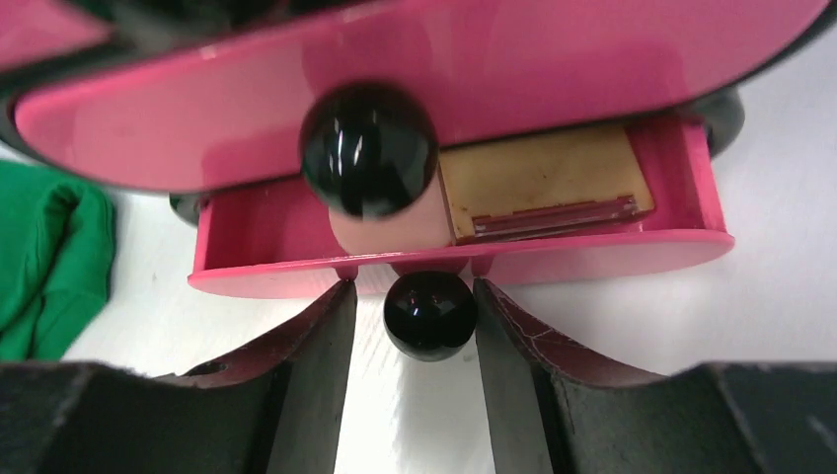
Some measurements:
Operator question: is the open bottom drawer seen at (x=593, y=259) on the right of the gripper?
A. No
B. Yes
B

